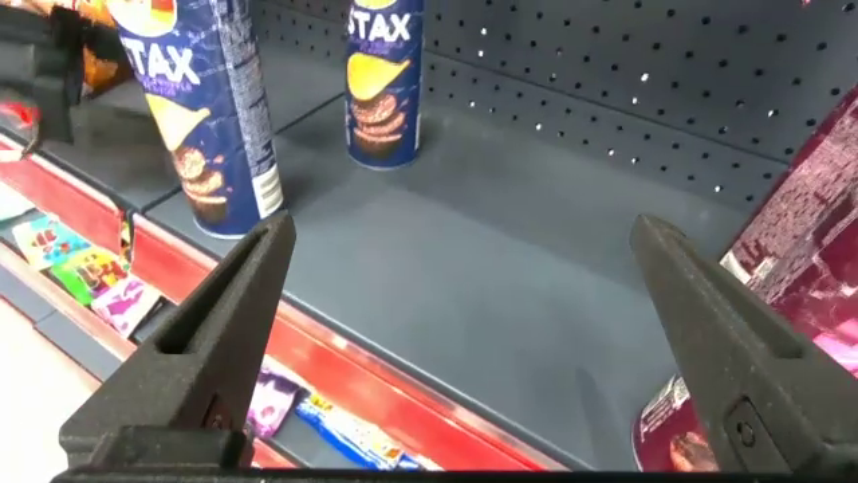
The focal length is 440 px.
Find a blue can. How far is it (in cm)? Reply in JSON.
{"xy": [385, 20], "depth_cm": 29.8}
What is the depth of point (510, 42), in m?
0.411
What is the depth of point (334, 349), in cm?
26.0
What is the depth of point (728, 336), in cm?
8.6
